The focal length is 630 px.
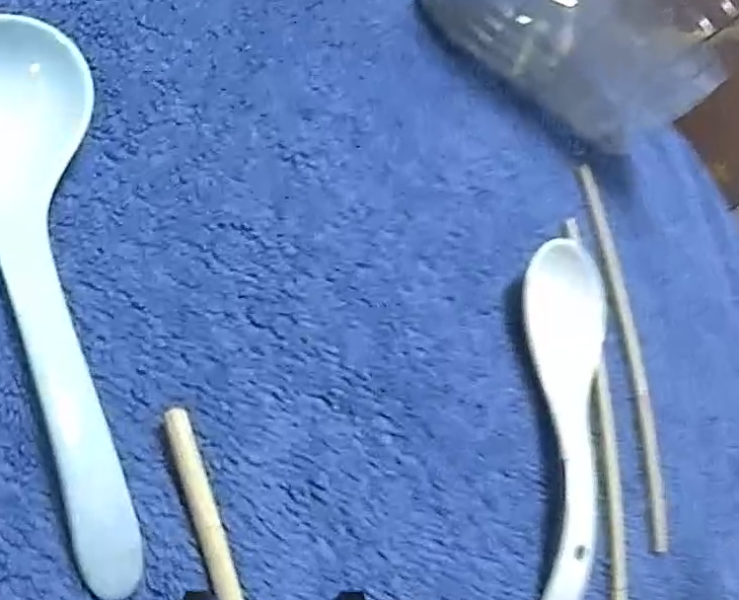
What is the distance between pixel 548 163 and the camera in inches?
11.84

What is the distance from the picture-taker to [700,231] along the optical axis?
397mm

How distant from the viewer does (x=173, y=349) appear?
14.9 cm

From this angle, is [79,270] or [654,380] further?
[654,380]

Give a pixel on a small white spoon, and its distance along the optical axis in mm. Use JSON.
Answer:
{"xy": [572, 393], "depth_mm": 209}

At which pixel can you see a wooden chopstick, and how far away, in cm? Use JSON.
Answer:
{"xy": [229, 575], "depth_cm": 12.5}

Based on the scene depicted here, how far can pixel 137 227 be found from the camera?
160mm

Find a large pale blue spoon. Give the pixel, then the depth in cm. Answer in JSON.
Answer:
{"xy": [26, 220], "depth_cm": 13.3}

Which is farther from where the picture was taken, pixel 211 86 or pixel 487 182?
pixel 487 182

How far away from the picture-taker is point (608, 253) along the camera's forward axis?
0.289 metres

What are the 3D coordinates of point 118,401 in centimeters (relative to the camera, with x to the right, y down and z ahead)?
(-5.8, 2.2, 13.4)

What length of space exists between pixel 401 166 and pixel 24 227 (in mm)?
140

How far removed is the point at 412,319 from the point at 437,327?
0.40 inches

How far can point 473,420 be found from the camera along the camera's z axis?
0.630 feet

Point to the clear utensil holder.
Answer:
(576, 17)

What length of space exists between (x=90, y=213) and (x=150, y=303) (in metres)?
0.032

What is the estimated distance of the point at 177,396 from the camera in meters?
0.143

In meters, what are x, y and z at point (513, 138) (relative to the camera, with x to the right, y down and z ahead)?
(0.071, -0.080, 0.293)

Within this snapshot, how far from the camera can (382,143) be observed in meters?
0.233

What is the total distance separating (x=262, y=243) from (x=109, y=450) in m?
0.079

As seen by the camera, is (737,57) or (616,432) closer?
(616,432)
